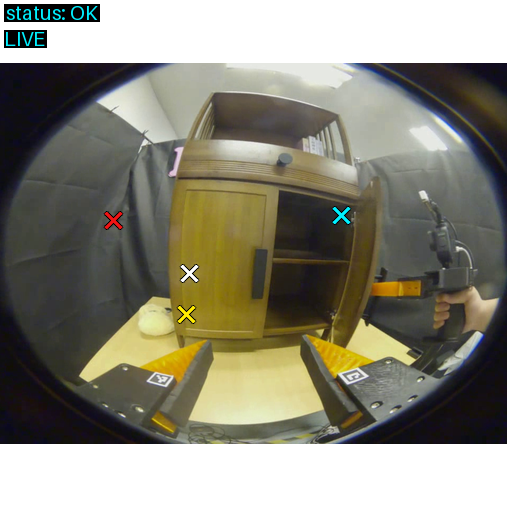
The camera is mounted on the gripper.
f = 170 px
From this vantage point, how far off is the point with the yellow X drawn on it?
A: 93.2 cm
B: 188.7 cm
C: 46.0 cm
C
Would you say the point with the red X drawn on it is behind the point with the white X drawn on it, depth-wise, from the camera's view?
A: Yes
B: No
A
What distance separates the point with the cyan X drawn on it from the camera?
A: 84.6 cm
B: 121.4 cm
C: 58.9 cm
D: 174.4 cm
C
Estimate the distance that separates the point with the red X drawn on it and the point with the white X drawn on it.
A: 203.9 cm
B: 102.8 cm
B
